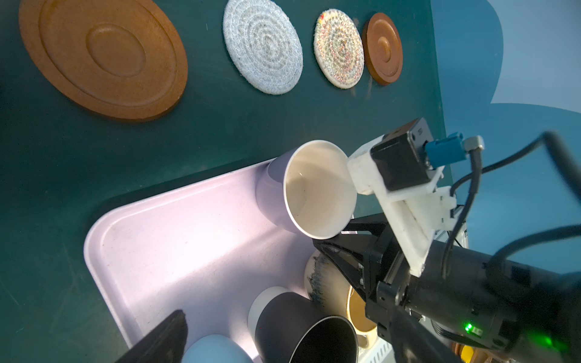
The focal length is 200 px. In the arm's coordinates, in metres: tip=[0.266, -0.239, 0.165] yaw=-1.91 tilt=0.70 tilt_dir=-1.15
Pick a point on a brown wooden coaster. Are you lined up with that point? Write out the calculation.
Brown wooden coaster: at (106, 48)
Spot straight below the gripper: (211, 246)
Gap right in the image ≈ -0.087 m
Gap up in the image ≈ 0.168 m
Image right, in the arm's axes = (cos(yaw), sin(yaw)) = (cos(-1.91), sin(-1.91)) = (-0.333, -0.943)
Image up, in the arm's axes = (-sin(yaw), cos(yaw)) = (0.943, -0.333)
Move = gap right · image right + gap up · image up = -0.087 · (-0.333, -0.943) + 0.168 · (0.943, -0.333) = (0.187, 0.026) m
Target = tip + move = (0.266, -0.239) + (0.187, 0.026) = (0.453, -0.213) m
Length of the move = √(0.187² + 0.026²) = 0.189 m
Lined up (within 0.02 m)? 0.189 ≥ 0.02, so no
